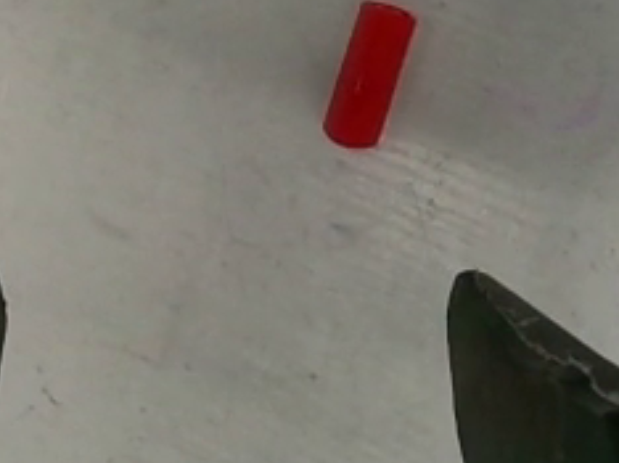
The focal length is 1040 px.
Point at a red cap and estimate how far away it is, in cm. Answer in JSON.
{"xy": [379, 43], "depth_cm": 21.9}
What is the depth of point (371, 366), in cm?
24.9
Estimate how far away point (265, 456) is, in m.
0.264
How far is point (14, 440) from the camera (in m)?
0.287
